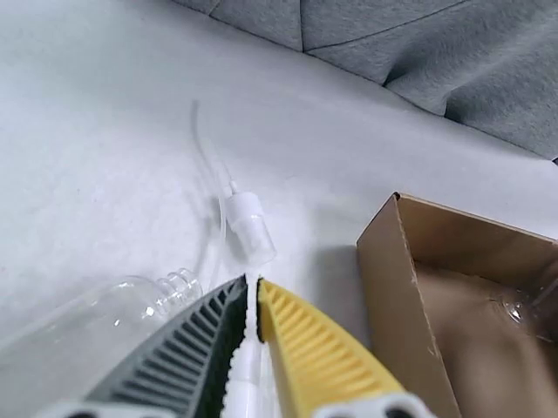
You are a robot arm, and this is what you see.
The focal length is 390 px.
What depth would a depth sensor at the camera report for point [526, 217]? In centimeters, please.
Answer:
36.9
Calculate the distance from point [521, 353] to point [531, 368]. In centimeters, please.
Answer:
1.1
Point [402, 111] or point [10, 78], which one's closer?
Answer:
point [10, 78]
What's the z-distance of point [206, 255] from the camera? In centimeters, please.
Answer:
23.6
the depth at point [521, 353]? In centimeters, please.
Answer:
25.9
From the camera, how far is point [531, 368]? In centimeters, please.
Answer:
25.2
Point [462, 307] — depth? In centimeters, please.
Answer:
27.1
